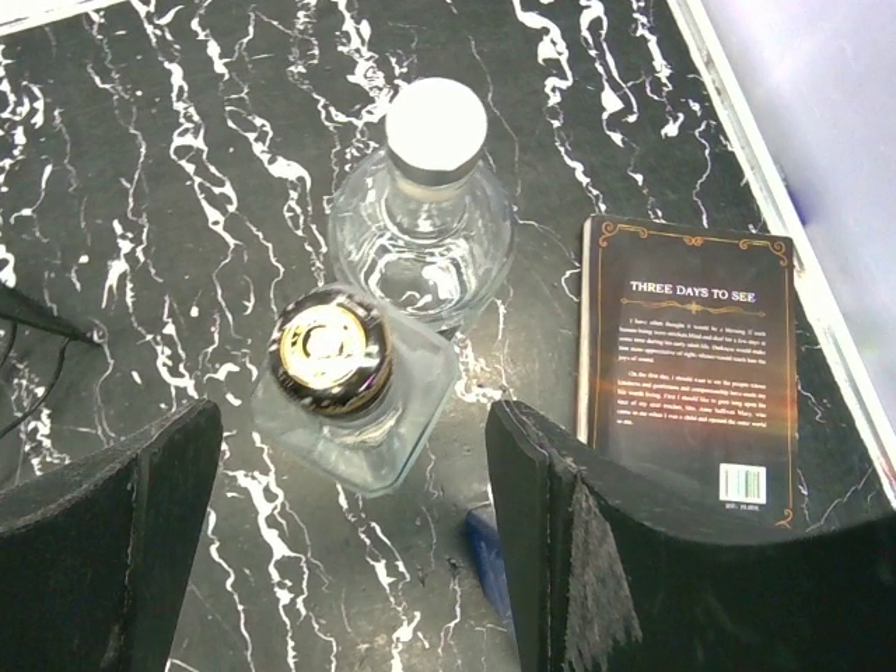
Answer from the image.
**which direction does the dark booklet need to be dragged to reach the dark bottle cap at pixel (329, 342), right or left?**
left

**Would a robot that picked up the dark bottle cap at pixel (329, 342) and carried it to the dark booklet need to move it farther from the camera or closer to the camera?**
farther

